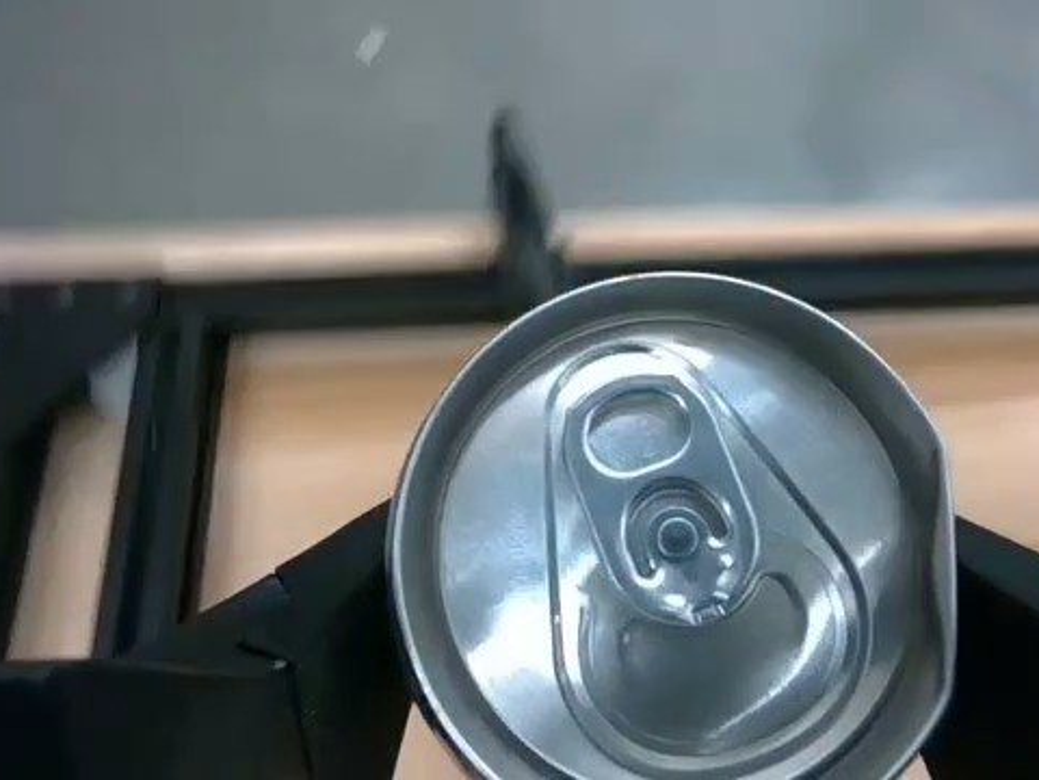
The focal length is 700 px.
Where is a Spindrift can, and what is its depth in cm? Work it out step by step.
Pixel: (672, 551)
Edge pixels: (392, 526), (951, 526)
Size in the image = 951 − 392 = 559 px
Physical size ≈ 5.8 cm
Distance from the camera = focal length × physical size / size in the image = 700 × 5.8 / 559 = 7.3 cm
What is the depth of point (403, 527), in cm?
7.3
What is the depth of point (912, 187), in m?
1.244
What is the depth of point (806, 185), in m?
1.234
